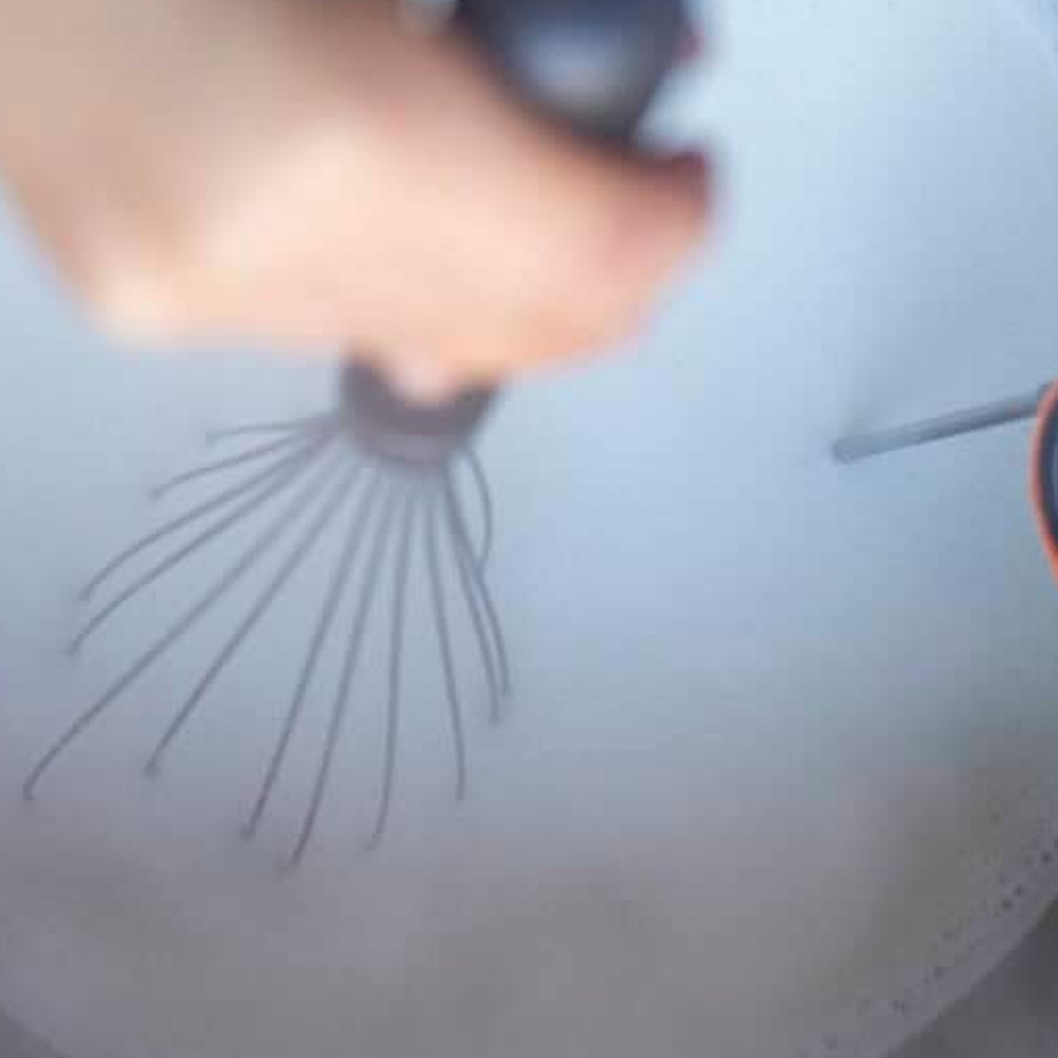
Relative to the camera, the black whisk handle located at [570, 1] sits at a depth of 325 mm.
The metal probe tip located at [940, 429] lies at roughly 520 mm from the camera.
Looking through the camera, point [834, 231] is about 529 mm away.
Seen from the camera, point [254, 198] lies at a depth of 316 mm.
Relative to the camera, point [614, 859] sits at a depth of 514 mm.
